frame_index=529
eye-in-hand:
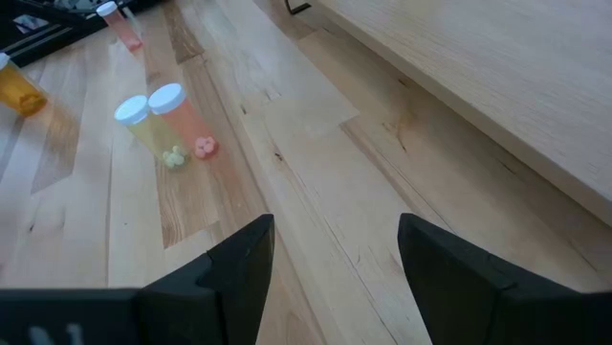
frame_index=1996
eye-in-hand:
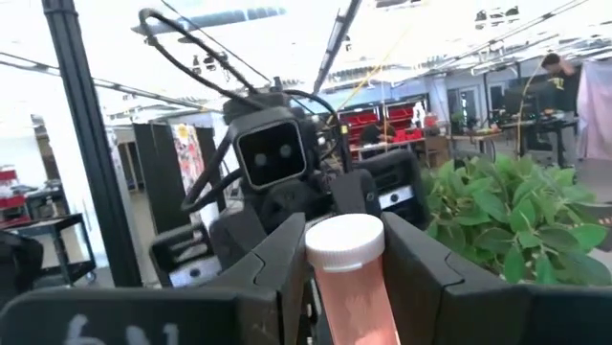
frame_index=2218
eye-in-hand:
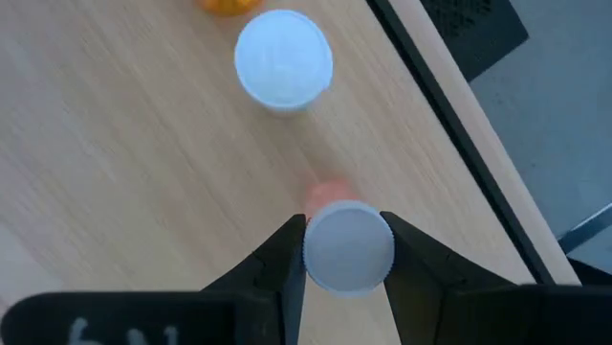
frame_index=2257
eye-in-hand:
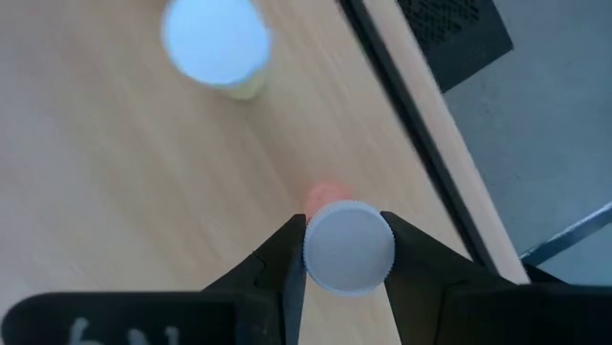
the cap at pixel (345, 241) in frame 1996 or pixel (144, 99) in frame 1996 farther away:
pixel (144, 99) in frame 1996
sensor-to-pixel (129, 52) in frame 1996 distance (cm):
335
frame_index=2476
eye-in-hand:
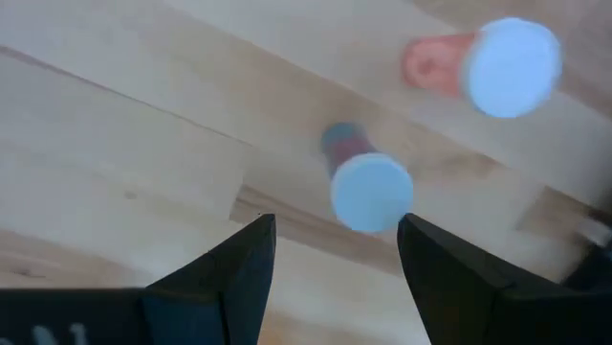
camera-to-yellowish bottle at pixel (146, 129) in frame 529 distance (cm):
24
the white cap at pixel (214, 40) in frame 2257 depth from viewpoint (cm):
8
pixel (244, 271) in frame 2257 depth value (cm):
7
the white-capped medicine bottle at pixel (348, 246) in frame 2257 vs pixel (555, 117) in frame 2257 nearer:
white-capped medicine bottle at pixel (348, 246) in frame 2257
